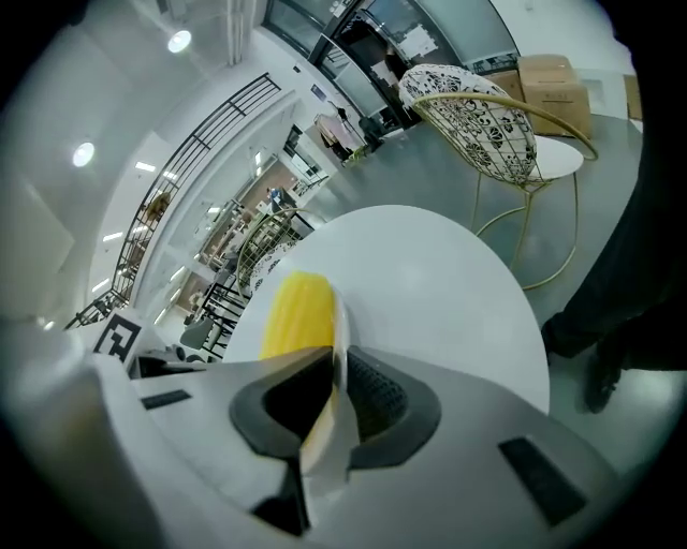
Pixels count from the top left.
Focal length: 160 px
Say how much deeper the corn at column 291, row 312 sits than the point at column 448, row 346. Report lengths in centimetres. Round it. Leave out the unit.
4
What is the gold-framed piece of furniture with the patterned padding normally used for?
It is a chair, normally used for sitting on.
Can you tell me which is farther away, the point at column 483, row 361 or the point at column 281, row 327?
point at column 281, row 327
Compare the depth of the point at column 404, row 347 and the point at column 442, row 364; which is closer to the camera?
point at column 442, row 364
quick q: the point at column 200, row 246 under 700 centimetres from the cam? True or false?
true
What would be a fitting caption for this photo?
A gripper reaches over a round white table in a bright indoor space.
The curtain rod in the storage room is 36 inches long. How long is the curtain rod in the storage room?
The curtain rod is 36 inches long.
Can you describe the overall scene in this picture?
A wide-angle view looks past a gripper to a round white table with a yellow object near the jaws. Wire-frame chairs with black-and-white patterned padding stand around it on a grey floor, with cardboard boxes in the background. A person's dark-clothed legs are visible at the right, and a railing runs along an upper level at the left.
